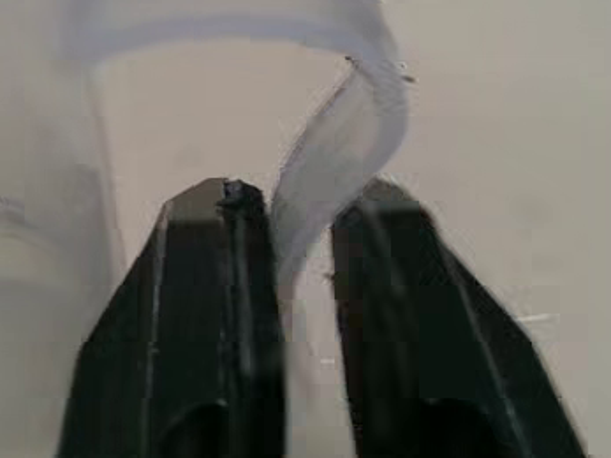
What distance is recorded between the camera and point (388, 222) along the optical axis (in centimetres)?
7.4

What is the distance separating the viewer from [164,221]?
0.237ft

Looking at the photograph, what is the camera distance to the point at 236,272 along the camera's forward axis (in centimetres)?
6.8

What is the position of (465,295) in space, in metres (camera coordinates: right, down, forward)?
(0.015, 0.006, 0.067)

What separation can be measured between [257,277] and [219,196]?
0.53 inches

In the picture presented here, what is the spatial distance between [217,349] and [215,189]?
0.024 m

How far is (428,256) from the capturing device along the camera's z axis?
70 mm

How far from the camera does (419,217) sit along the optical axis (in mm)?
75

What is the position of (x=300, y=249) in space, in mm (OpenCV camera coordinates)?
(-1, 2, 77)

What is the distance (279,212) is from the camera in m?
0.080

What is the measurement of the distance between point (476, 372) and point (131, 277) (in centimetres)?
3.3

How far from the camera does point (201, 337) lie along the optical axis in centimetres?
6.1

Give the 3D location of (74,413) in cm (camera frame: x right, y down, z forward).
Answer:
(-1.9, 1.5, 5.7)

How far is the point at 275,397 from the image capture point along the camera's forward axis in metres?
0.062

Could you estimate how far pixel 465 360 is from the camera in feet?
0.203
